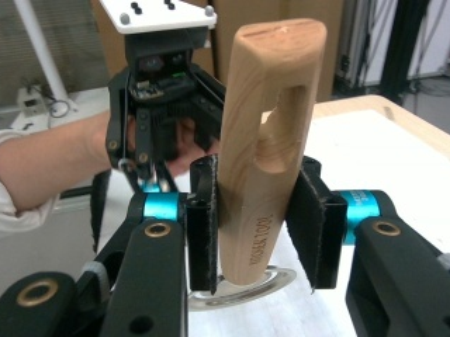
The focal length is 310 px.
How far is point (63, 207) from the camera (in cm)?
145.7
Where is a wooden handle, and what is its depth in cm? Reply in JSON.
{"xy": [277, 47], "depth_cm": 6.6}
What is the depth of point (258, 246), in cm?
11.4
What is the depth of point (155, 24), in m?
0.187
